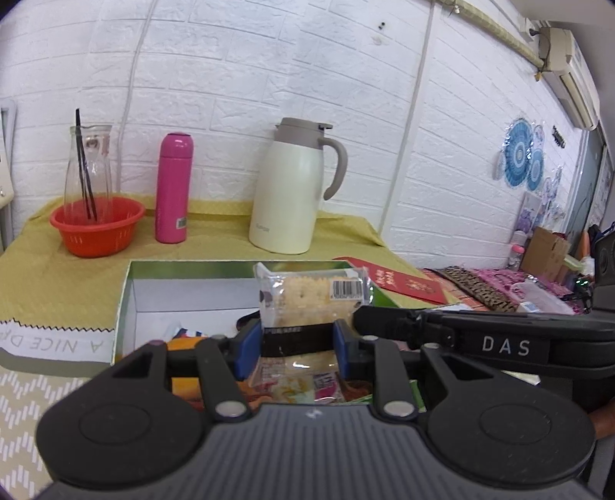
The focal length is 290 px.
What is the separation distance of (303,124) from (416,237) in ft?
1.78

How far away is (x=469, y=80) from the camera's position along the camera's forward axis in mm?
694

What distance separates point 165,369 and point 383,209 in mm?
748

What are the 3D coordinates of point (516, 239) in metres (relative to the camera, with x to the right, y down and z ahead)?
(0.999, -0.083, 1.184)

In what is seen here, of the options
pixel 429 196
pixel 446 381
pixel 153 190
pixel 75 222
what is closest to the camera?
pixel 446 381

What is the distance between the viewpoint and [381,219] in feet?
2.56

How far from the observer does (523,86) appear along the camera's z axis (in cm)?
80.7

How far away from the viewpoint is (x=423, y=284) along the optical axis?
548 mm

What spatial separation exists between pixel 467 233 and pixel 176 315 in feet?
3.33

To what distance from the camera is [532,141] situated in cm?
96.2

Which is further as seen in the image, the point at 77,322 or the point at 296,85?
the point at 296,85

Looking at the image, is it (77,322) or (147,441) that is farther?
(77,322)

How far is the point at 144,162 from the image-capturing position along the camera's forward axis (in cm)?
47.2

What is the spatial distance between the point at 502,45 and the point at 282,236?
3.562 feet

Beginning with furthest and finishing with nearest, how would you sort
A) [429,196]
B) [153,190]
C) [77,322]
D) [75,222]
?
[429,196], [153,190], [75,222], [77,322]

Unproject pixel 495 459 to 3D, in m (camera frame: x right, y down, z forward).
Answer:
(0.034, 0.039, 0.036)

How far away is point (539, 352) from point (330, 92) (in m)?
0.64

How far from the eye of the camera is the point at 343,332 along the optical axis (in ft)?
0.40

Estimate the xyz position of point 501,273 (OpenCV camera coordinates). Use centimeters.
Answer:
(79.5, 7.6, 104.6)

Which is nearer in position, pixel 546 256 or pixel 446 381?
pixel 446 381

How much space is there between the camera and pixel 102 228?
0.33 m

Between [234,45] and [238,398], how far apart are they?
0.61m

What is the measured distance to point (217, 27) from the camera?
16.01 inches
